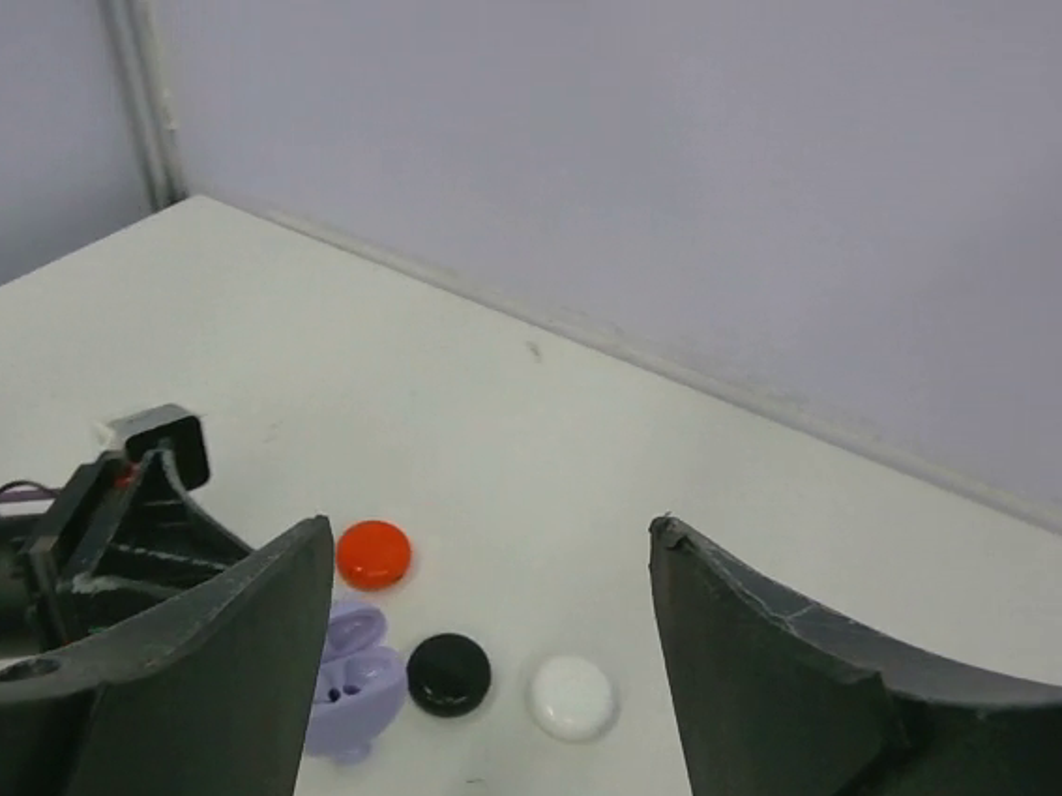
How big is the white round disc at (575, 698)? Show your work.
Physical size ≈ 4.8 cm
Endpoints: (529, 698), (615, 698)
Size in the image = 615 − 529 = 86 px
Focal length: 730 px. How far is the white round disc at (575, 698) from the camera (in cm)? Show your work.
Depth = focal length × physical size / size in the image = 730 × 4.8 / 86 = 40.7 cm
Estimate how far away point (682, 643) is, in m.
0.122
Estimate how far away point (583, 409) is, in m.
0.609
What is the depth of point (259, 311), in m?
0.663
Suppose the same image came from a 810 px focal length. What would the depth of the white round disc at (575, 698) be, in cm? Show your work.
Depth = focal length × physical size / size in the image = 810 × 4.8 / 86 = 45.2 cm
